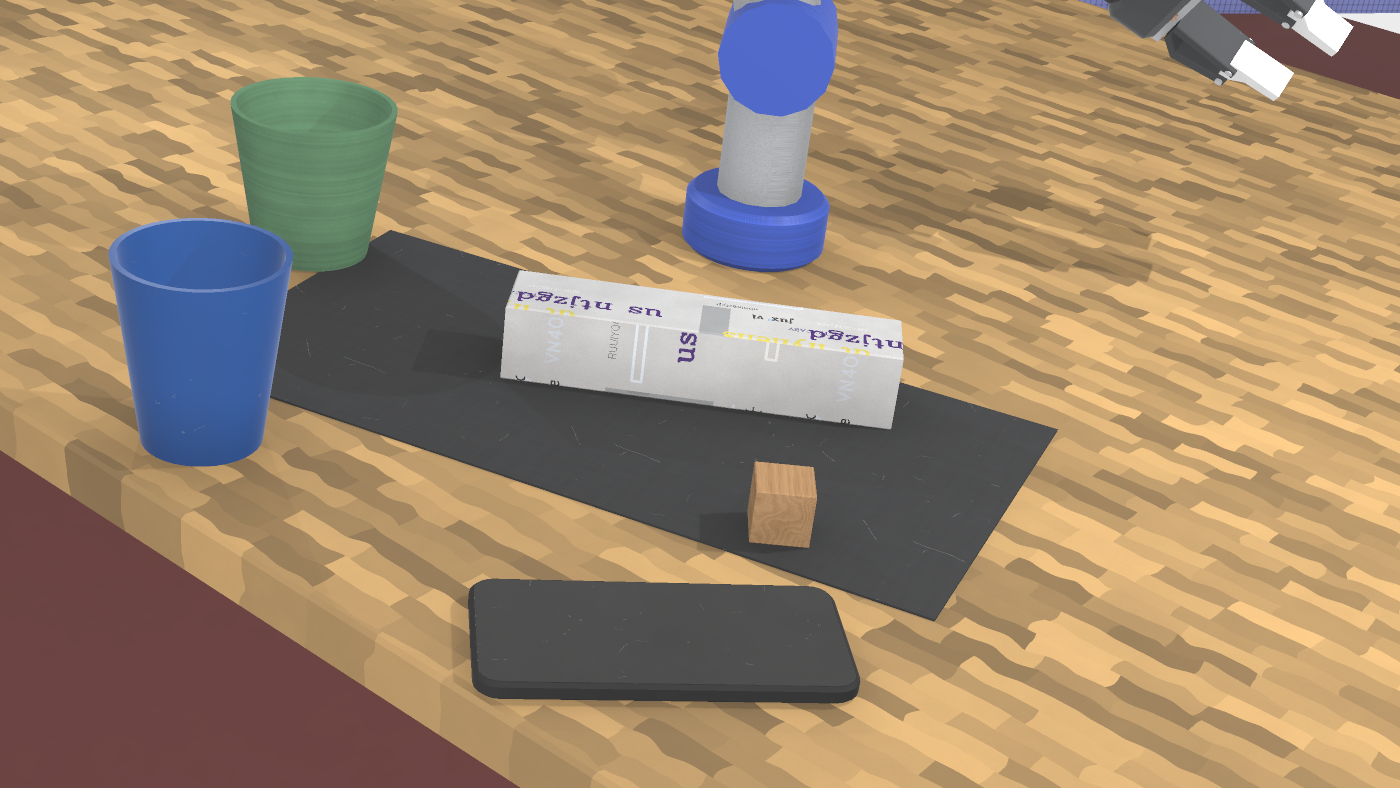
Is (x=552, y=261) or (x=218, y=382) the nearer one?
(x=218, y=382)

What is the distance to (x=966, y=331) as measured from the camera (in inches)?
44.07

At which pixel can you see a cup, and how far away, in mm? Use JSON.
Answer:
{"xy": [314, 169], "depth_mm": 1050}

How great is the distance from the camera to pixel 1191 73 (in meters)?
1.602

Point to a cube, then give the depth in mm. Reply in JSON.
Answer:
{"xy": [781, 504], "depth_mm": 883}

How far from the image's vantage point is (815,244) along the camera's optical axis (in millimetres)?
1167

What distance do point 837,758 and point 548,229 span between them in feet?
1.634

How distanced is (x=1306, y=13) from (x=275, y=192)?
55.4 centimetres

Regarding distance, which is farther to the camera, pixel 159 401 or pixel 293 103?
pixel 293 103

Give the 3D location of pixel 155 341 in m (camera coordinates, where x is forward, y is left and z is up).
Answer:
(0.862, 0.235, 0.023)

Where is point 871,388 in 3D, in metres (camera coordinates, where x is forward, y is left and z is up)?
(0.992, -0.085, 0.003)

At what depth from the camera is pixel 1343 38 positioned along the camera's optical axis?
1.073 meters

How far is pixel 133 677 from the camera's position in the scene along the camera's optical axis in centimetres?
220.8

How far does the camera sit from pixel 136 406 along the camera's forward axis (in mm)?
896

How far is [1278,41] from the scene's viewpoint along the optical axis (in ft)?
16.377

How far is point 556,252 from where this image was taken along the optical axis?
3.775ft

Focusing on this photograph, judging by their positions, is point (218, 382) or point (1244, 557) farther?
point (1244, 557)

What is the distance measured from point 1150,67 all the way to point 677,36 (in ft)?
1.265

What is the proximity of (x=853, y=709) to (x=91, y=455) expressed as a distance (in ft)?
1.191
